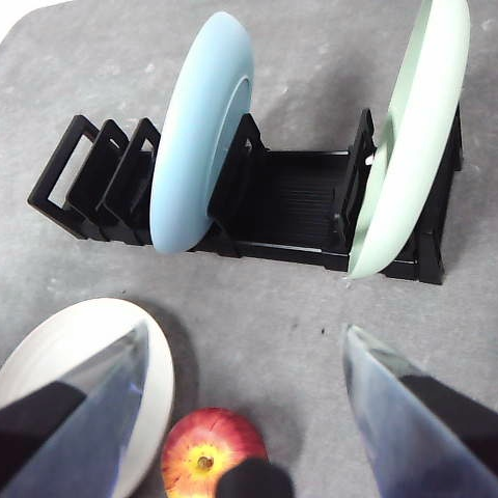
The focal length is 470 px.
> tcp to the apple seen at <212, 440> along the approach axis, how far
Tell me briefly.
Roughly 12.9 centimetres ahead of the tips.
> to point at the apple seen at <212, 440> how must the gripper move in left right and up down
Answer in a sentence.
I'd say 2.3 centimetres left and 16.0 centimetres down.
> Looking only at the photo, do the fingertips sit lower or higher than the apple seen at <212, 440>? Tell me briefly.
The fingertips are higher in the photo.
